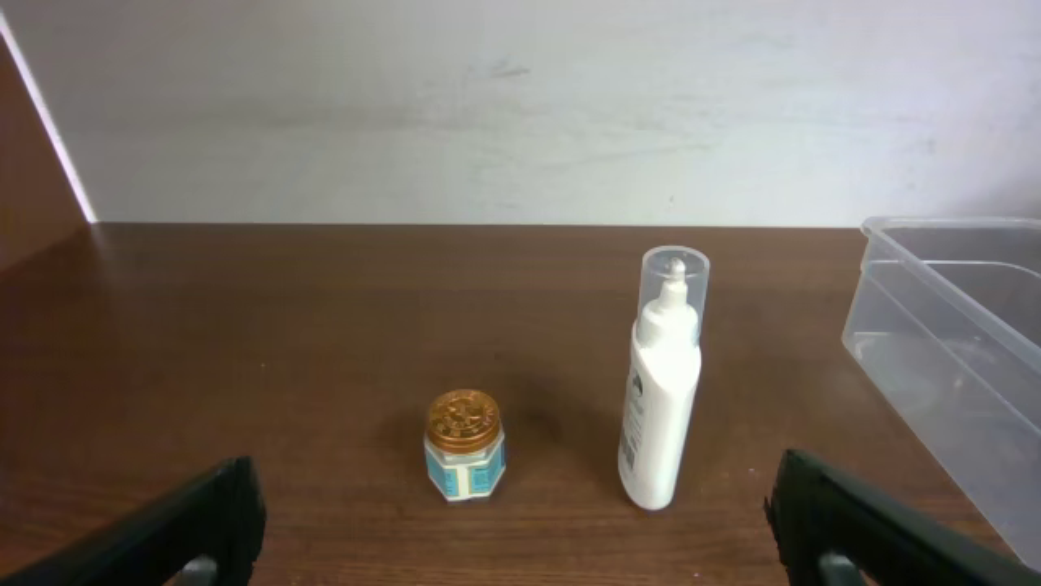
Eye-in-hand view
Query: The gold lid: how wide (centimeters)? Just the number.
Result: 3.7
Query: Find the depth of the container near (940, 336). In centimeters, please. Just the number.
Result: 31.1
